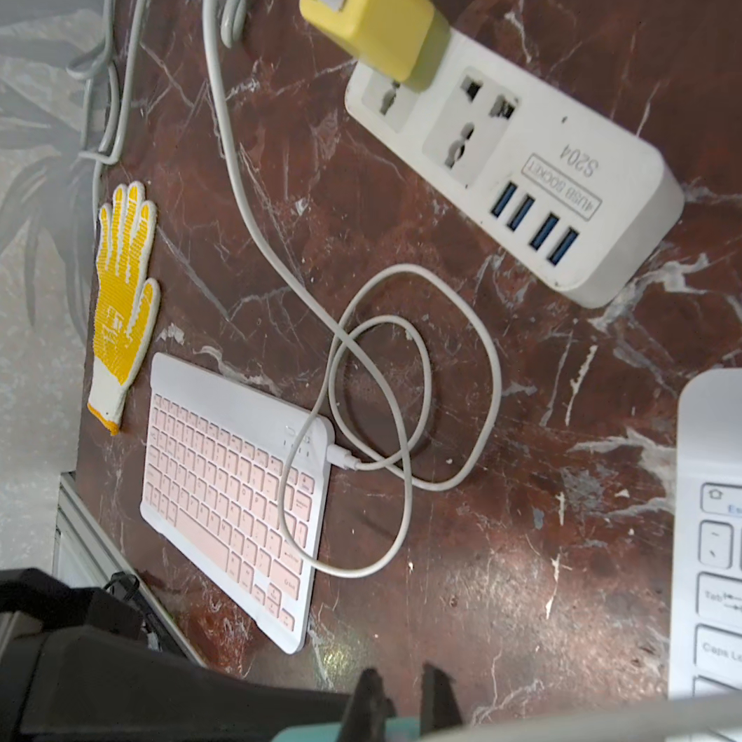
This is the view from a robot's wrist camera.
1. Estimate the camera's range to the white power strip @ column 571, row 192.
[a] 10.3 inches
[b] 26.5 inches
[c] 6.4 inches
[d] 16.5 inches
c
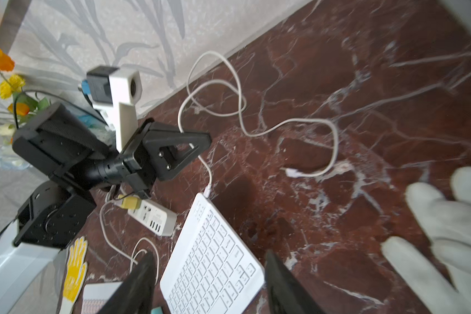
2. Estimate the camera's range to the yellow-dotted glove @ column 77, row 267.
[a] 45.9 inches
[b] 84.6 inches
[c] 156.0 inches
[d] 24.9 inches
d
